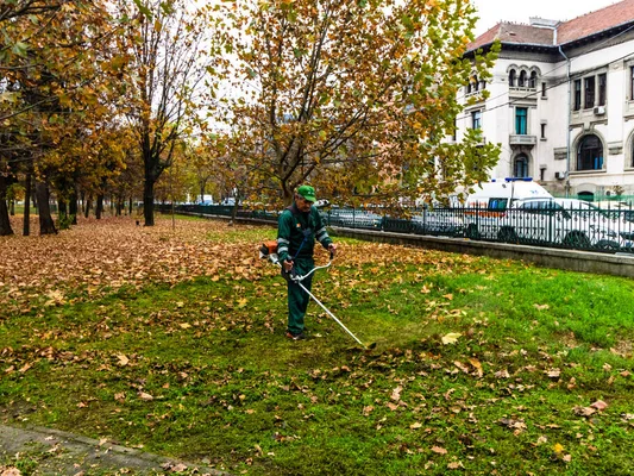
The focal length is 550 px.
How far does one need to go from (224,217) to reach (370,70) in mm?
32380

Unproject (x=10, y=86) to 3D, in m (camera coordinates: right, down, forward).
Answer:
(-7.86, -3.88, 13.89)

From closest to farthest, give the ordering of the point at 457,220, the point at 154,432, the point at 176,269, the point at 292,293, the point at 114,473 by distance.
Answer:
the point at 114,473 < the point at 154,432 < the point at 292,293 < the point at 176,269 < the point at 457,220

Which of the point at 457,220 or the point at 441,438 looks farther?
the point at 457,220

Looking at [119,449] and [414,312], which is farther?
[414,312]

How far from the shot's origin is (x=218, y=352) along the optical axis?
685 cm

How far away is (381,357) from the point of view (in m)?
6.49

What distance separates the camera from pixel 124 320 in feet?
27.1

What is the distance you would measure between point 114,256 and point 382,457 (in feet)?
40.8

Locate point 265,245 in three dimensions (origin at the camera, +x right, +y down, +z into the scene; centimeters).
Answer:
(-64, 10, 688)

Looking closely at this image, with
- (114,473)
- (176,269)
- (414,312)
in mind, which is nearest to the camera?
(114,473)

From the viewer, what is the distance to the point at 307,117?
14.0m

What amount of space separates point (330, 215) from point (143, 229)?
10736 mm

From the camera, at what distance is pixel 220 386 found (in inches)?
224

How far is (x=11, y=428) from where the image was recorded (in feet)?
15.3

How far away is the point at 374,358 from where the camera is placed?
650cm

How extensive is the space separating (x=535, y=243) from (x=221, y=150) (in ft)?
28.3

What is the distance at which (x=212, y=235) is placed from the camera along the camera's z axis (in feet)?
80.1

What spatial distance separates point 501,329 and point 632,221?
6.33 m

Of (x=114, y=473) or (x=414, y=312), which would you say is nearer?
(x=114, y=473)

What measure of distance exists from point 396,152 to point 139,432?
10676 millimetres

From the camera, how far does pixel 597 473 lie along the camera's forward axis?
3.98m

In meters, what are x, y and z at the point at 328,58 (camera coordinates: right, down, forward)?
(0.29, -4.38, 13.43)
